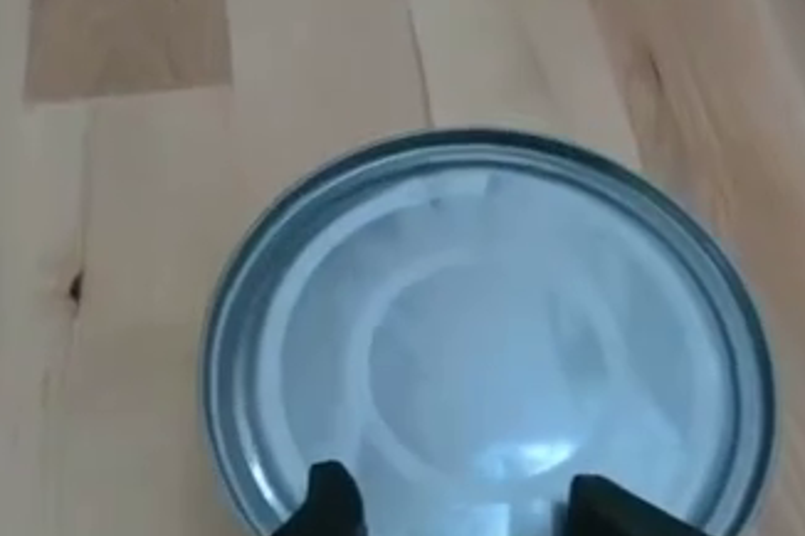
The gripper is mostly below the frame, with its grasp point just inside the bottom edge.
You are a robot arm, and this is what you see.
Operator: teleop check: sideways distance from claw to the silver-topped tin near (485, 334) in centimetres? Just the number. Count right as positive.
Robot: +0.3
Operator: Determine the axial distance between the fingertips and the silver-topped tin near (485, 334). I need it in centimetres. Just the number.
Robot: 2.7
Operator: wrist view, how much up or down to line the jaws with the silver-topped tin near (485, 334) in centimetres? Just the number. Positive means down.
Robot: -1.8
